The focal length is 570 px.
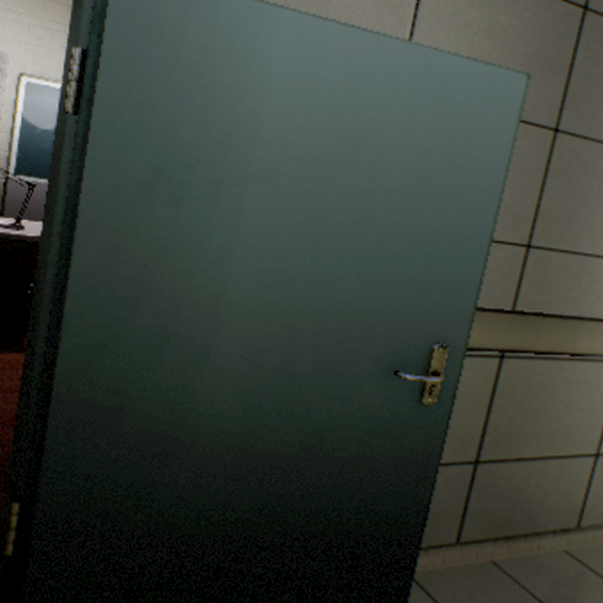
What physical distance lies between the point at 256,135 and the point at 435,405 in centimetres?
120

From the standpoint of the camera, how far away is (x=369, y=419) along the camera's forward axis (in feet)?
6.96

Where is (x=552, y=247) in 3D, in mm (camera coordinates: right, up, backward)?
(1045, 252, -2676)

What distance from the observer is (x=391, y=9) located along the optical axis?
195 cm

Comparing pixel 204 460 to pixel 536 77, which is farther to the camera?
pixel 536 77

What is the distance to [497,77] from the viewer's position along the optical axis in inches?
78.3

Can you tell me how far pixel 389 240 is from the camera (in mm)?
1965

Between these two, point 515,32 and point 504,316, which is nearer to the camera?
point 515,32

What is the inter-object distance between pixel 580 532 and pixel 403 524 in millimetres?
1438

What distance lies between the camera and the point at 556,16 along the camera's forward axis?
234 centimetres

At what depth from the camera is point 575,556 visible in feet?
10.6

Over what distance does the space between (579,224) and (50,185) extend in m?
2.24

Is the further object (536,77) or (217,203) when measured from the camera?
(536,77)

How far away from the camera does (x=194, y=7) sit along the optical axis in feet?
4.86

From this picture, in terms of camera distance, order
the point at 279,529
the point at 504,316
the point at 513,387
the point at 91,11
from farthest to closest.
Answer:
the point at 513,387
the point at 504,316
the point at 279,529
the point at 91,11

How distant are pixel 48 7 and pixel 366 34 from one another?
5.29m

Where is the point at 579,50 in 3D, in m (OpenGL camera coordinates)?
(1.10, 1.03, -2.45)

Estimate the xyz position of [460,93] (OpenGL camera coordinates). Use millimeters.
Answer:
(506, 697, -1939)

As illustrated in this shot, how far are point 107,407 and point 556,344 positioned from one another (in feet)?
6.59

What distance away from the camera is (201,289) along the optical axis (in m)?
1.71

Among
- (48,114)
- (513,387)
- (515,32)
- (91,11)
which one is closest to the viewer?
(91,11)

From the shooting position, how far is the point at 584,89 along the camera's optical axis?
2528mm

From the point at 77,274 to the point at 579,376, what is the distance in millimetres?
2437
